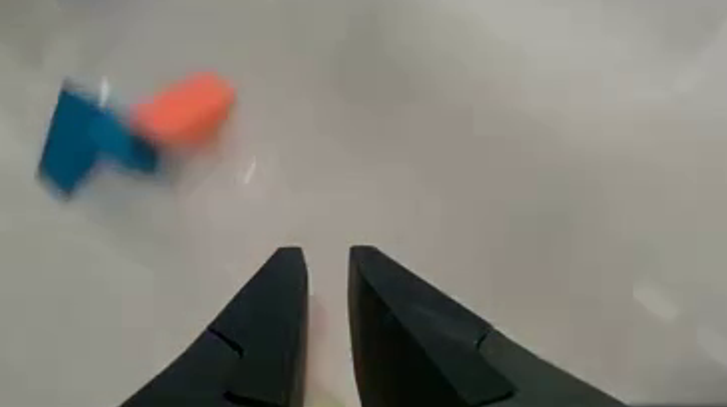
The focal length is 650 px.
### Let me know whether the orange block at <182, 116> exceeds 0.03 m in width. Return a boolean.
true

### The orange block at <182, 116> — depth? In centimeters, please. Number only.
33.3

